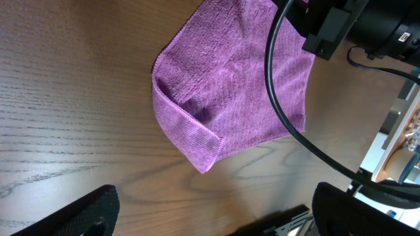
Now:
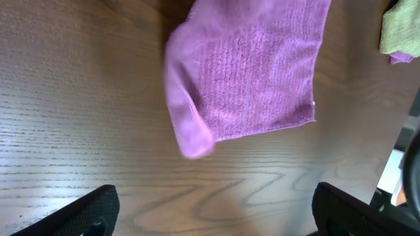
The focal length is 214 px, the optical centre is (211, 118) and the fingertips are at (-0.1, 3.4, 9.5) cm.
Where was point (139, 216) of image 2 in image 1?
[128, 185]
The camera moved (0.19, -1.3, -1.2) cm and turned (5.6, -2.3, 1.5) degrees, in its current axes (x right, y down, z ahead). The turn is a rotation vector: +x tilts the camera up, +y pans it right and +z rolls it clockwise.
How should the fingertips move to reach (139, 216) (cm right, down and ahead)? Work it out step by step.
Match in image 1: (128, 185)
Lens distortion: small
Without the rotation = (128, 185) rotated by (-5.6, 2.3, -1.5) degrees = (137, 210)
Shift in y = 210 - 216 = -6 px, too small to triangulate
Depth ≈ 26.2 cm
Right of the camera ≈ -8.9 cm
Down from the camera ≈ 12.2 cm
From the fingertips = (right, down, depth) - fingertips = (-8.9, 12.2, 26.2) - (-0.1, 3.4, 9.5) = (-8.8, 8.8, 16.7) cm
Between the fingers? no
